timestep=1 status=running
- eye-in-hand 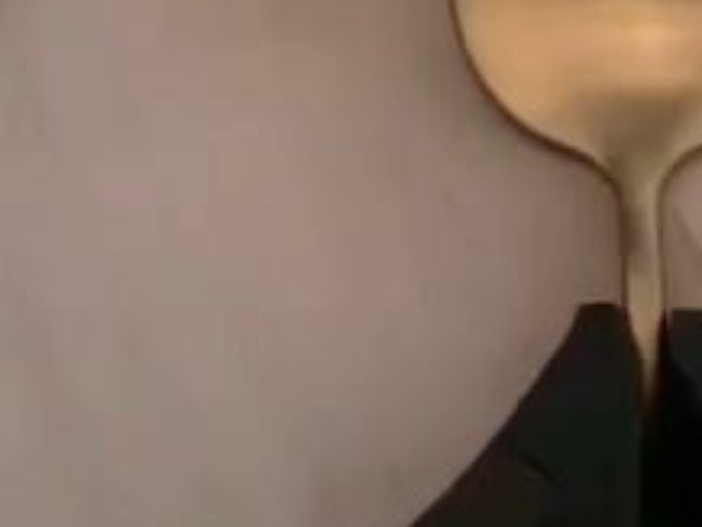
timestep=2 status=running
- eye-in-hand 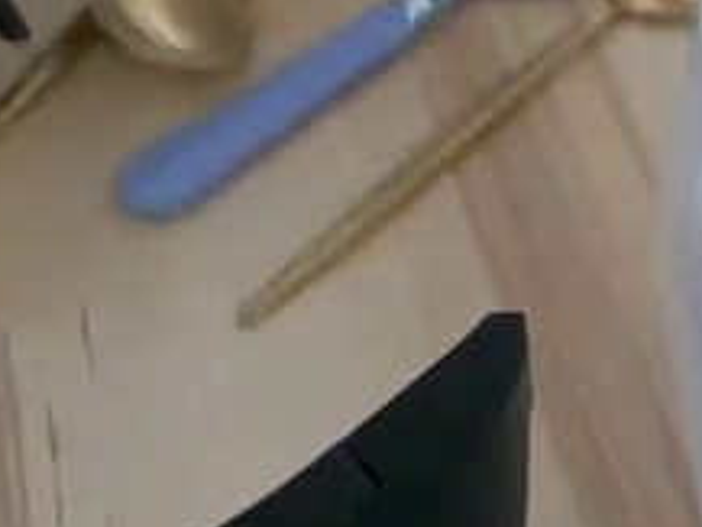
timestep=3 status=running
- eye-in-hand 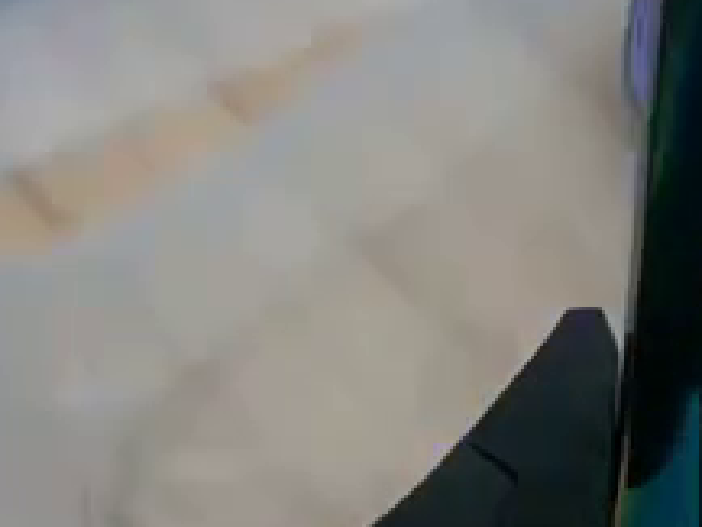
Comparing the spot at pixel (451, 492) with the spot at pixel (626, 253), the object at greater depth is the spot at pixel (626, 253).
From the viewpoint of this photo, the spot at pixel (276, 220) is 20.4 centimeters away.
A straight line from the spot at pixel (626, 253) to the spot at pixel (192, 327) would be 8.1 centimeters long.
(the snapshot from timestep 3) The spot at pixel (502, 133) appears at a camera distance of 20.5 centimeters.
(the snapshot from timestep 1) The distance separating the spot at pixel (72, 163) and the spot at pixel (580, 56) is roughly 5.5 centimeters.
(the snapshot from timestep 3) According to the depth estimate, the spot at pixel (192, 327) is 20.0 centimeters from the camera.
